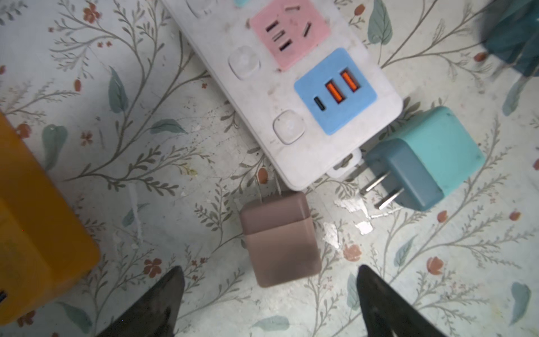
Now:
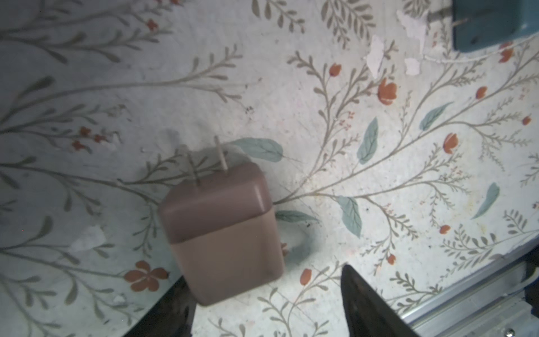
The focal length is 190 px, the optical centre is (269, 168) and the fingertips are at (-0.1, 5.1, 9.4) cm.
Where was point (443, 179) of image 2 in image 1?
[446, 297]
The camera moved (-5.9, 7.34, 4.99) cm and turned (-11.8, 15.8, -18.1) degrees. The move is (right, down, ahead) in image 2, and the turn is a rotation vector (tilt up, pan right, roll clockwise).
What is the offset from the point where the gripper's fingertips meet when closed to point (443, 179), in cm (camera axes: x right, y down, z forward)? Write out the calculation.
Match in image 1: (446, 297)
Lens distortion: small
With the camera's turn undone = (446, 297) rotated by (11.8, -15.8, 18.1) degrees = (325, 261)
Disparity in x = 325 − 443 = -118 px
Pixels from centre = 325 − 269 = 56 px
Depth = (focal length × move right − pixels from centre × move ahead) ÷ disparity = (190 × (-5.9) − 56 × 4.99) ÷ (-118) = (-1121 − 279.44) ÷ (-118) = -1400.44 ÷ (-118) = 11.9 cm
Right of the camera = (x − centre x) × depth ÷ focal length = (443 − 269) × 11.9 ÷ 190 = 10.9 cm
Down from the camera = (y − centre y) × depth ÷ focal length = (179 − 168) × 11.9 ÷ 190 = 0.7 cm
Offset = (right, down, depth) − fingertips = (10.9, 0.7, 11.9) − (-0.1, 5.1, 9.4) = (11.0, -4.4, 2.5) cm
Would the fingertips close on that exact spot? no
